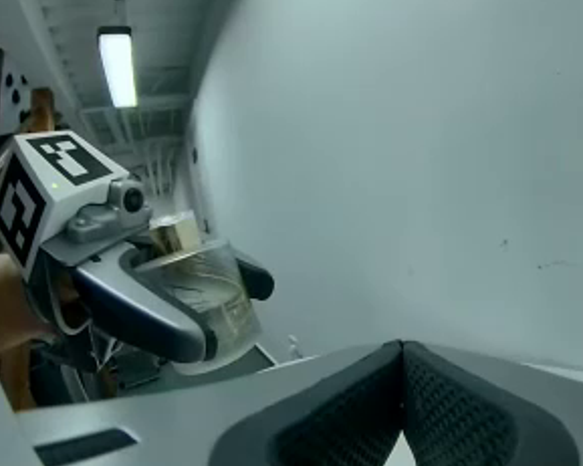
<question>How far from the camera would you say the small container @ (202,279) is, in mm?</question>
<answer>200</answer>
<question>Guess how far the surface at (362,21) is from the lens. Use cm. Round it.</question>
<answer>56</answer>
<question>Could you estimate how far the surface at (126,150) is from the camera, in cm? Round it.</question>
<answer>394</answer>
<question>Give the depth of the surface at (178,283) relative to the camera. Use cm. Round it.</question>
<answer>20</answer>
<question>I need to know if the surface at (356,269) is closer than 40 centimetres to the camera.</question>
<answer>no</answer>
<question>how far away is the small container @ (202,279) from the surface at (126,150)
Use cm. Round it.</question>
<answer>441</answer>
